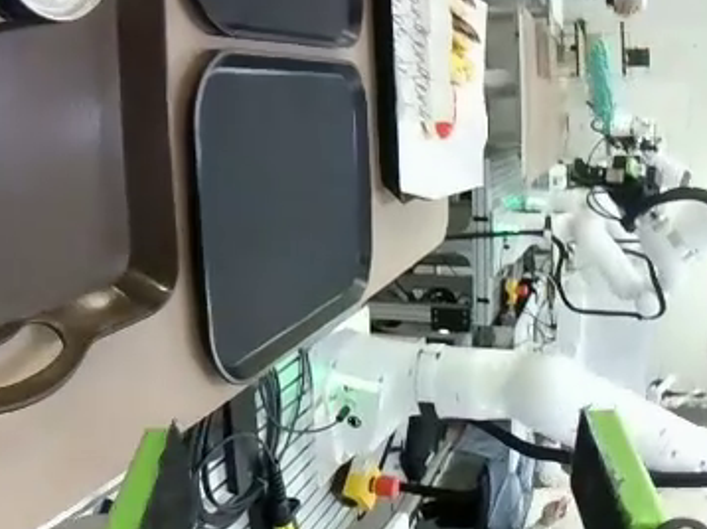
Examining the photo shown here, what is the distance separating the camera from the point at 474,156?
3.432ft

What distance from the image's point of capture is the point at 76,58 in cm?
37.5

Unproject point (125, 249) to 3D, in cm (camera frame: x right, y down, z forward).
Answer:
(-14.3, -0.9, 43.2)

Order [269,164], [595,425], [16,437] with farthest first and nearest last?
[269,164], [16,437], [595,425]

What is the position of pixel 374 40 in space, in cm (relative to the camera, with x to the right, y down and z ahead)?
(2.5, -26.8, 82.4)

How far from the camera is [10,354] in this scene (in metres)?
0.342

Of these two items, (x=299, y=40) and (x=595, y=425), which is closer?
(x=595, y=425)

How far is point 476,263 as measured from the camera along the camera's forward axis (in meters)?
2.963

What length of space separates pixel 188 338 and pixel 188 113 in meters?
0.163

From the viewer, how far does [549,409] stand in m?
1.021

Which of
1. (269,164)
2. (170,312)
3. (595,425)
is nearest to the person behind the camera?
(595,425)

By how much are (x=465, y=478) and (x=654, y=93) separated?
258.0cm

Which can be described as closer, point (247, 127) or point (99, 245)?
point (99, 245)

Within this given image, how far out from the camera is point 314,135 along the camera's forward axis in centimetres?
69.3

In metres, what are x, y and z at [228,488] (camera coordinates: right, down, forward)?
(-0.156, 0.282, 0.856)

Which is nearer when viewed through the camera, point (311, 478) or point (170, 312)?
point (170, 312)

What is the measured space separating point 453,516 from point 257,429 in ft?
9.775

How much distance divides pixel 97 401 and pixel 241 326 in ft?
0.577

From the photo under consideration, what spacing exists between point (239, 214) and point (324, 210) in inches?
6.72

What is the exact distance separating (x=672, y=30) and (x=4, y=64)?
437.1 cm

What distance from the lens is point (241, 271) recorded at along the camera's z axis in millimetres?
571

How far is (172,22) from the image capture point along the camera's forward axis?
1.517 feet

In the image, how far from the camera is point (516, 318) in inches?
121.34
